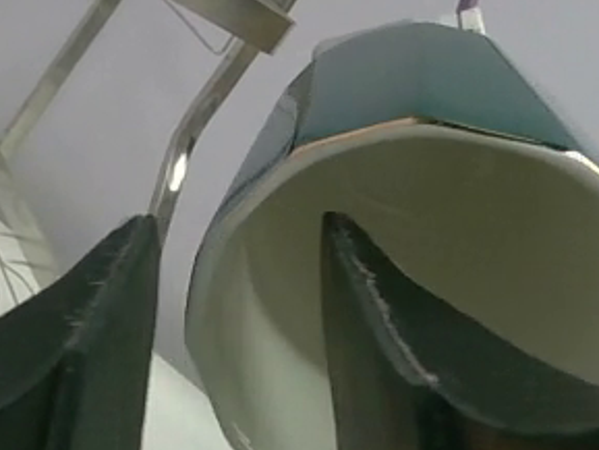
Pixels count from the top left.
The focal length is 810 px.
Depth reading at the spot at (187, 30) in millimeters?
Around 833 mm.
Give me the difference in range between the spot at (504, 283) and the spot at (515, 106), the first being farther. Answer in millimeters.
Around 27 mm deeper.
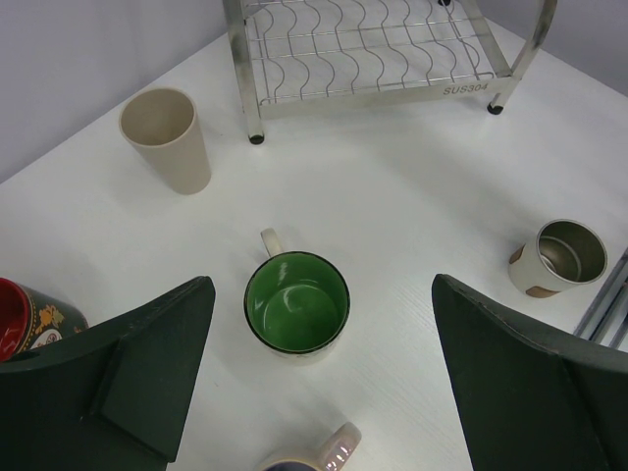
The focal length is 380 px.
Depth reading at the spot at (33, 287) in millimeters?
Around 480 mm.
Give me the difference in range between the spot at (150, 265) and the spot at (154, 316), the first being farther. Answer in millimeters.
Around 394 mm deeper.
